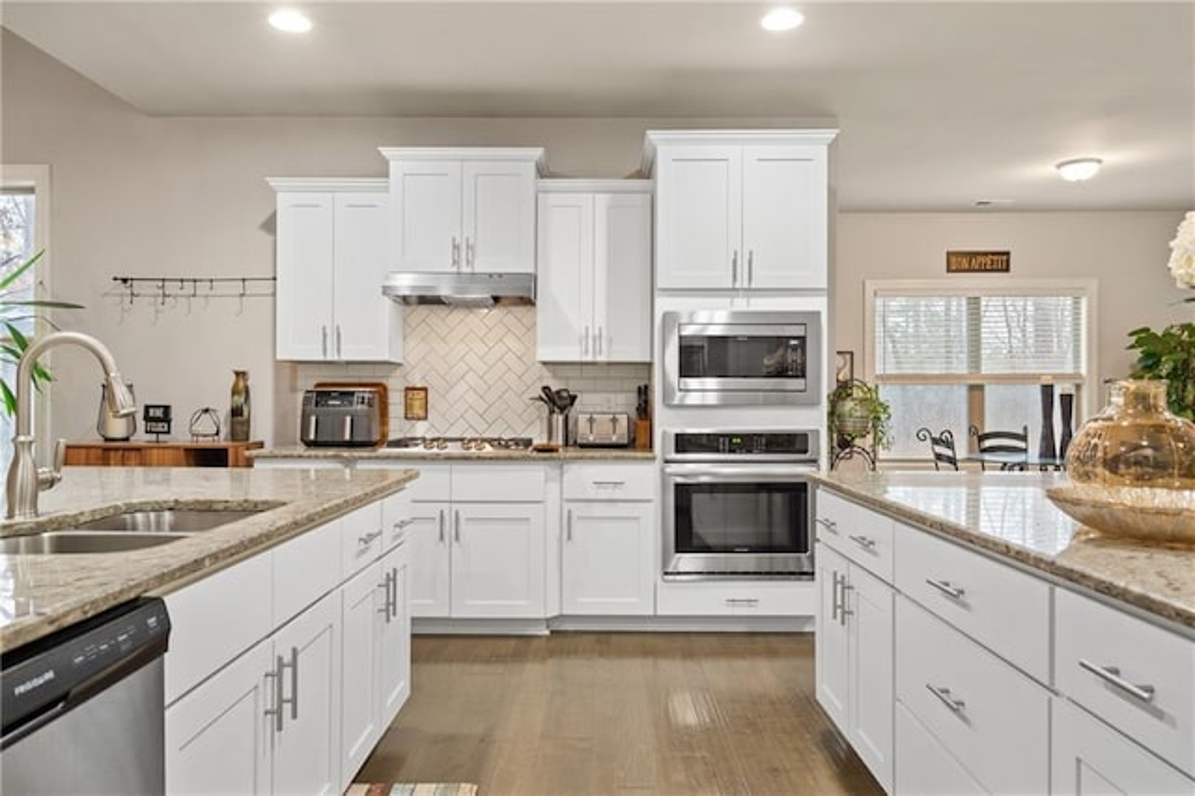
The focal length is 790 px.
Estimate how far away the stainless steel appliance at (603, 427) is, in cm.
417.2
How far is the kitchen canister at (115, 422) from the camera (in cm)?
403.9
